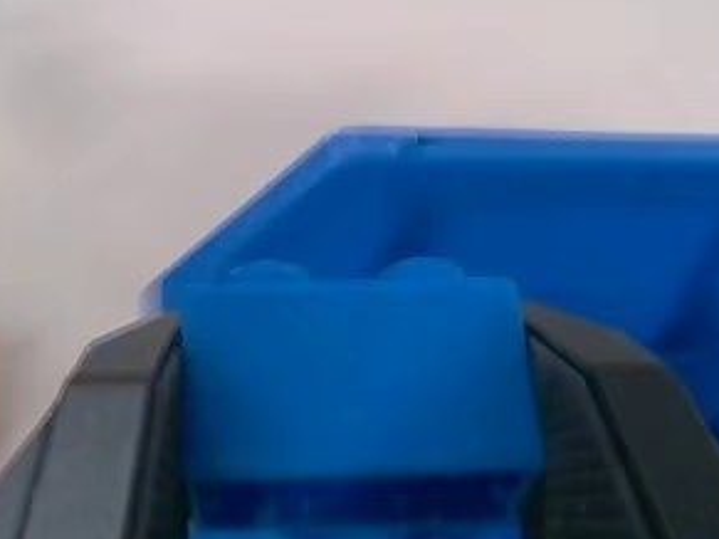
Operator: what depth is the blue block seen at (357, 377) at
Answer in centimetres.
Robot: 8.8 cm
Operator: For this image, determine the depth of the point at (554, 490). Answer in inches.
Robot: 3.2 in
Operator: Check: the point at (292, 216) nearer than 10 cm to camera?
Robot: no
